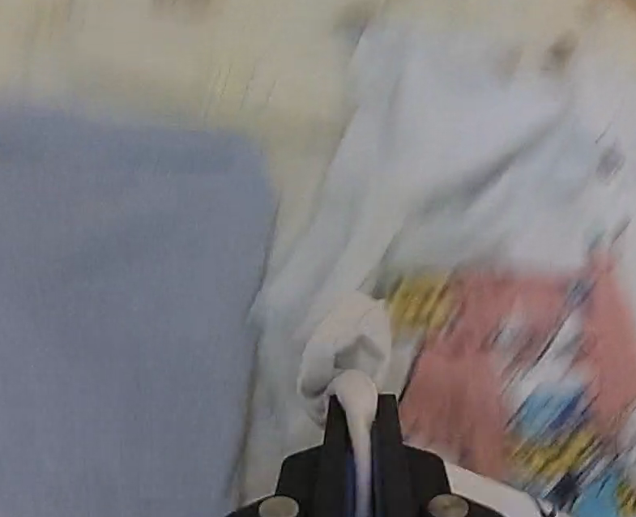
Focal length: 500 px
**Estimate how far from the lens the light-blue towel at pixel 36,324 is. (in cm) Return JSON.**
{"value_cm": 22.6}

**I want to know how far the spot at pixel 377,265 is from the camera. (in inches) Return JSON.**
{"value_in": 12.4}

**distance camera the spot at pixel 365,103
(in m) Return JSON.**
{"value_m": 0.355}

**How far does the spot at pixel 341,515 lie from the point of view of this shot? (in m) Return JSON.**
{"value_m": 0.078}

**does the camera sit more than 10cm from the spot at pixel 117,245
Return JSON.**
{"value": true}

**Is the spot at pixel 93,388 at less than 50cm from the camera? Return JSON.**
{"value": true}

